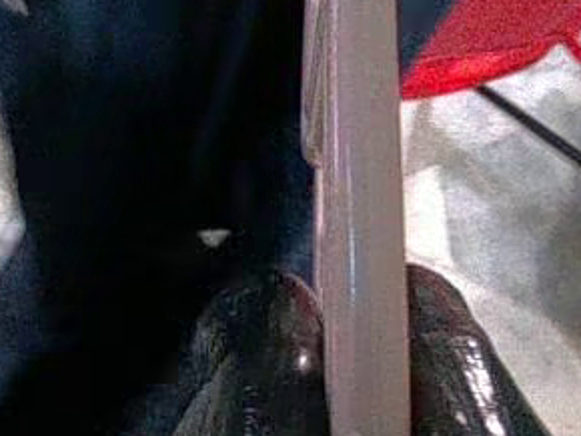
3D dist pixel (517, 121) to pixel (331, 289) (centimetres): 120
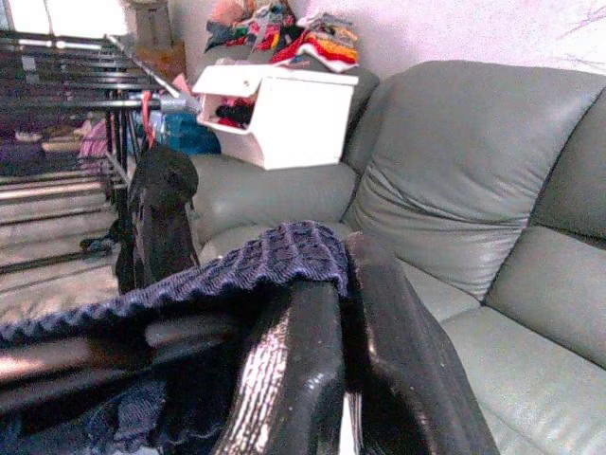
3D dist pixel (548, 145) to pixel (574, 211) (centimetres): 16
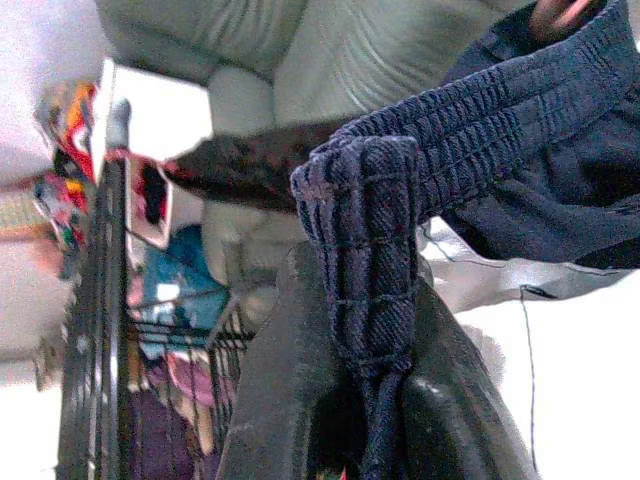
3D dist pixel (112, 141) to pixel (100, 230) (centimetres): 14
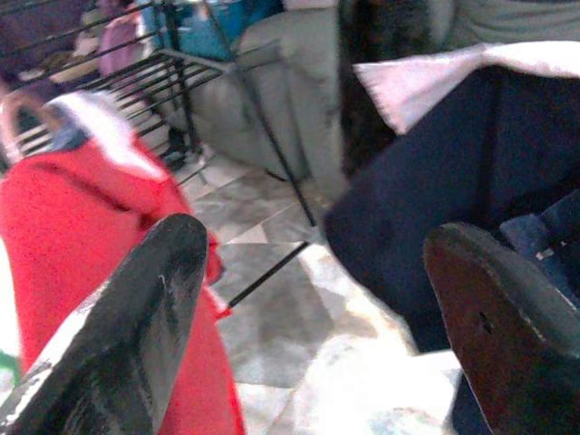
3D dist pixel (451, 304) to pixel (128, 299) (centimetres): 7
